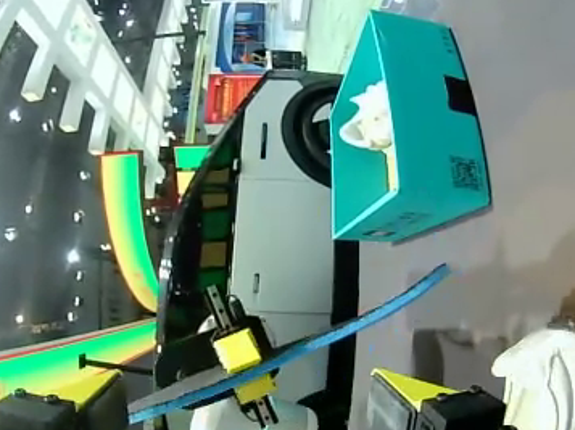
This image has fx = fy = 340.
Prompt: distance the surface at (224,250) and the surface at (116,10)
Response: approximately 24.7 ft

Prompt: Tell me how far into the scene the surface at (144,42) sits, measured from the camera.
Response: approximately 23.3 ft

Prompt: From the camera's viewpoint, is the surface at (128,174) closer in than the surface at (224,250)?
Response: no

Prompt: Give the depth of the surface at (150,103) relative to the camera.
Response: approximately 24.0 ft

Prompt: What's the distance to the surface at (131,7) from the camera position?
Response: approximately 22.5 ft

Prompt: how about the surface at (116,10), is it farther than 10 ft from the camera
Response: yes

